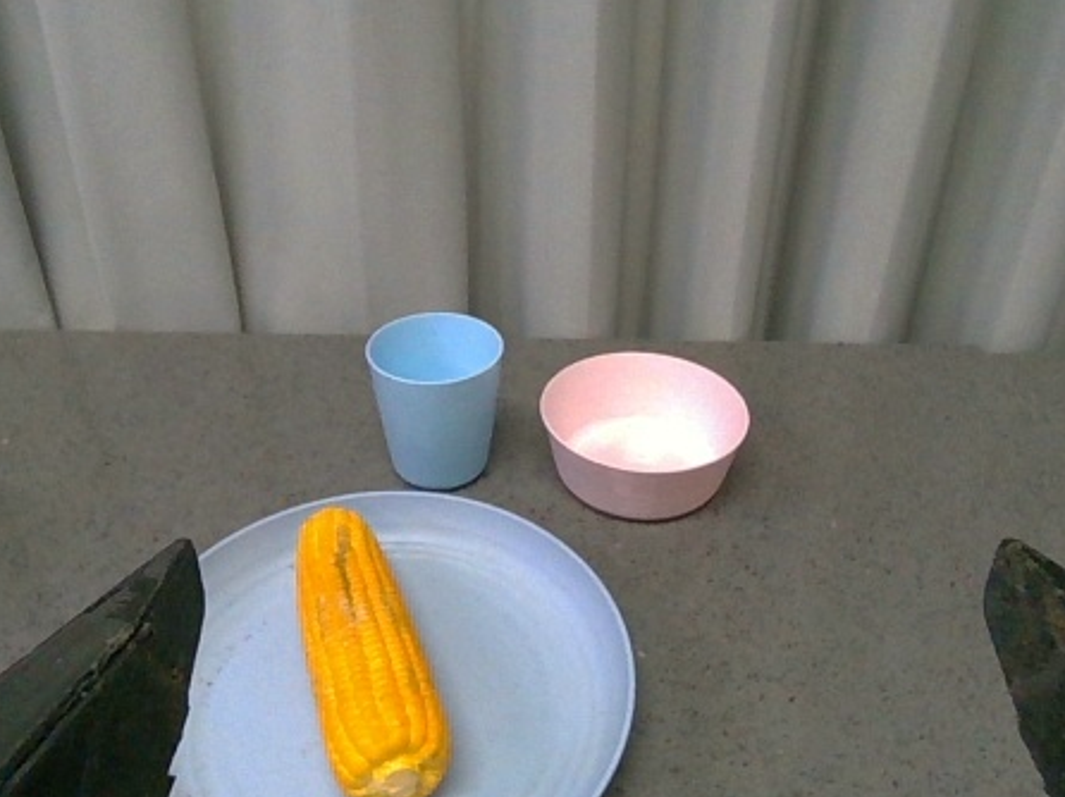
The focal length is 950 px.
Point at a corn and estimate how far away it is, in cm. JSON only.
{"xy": [371, 678], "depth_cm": 37.3}
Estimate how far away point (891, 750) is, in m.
0.404
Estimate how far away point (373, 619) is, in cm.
40.0
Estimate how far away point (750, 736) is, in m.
0.412
